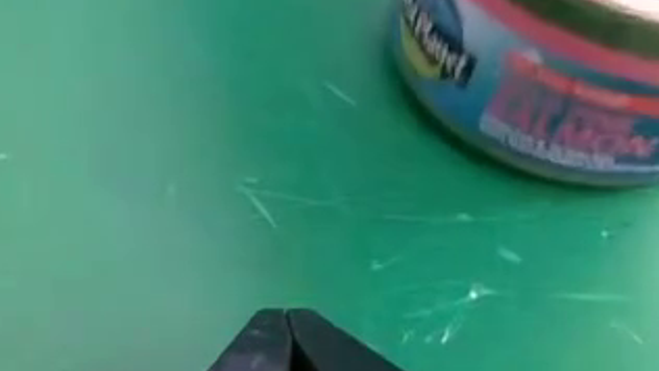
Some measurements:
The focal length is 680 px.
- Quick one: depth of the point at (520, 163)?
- 147 millimetres
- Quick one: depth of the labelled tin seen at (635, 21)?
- 116 millimetres
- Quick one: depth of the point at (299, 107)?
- 158 millimetres
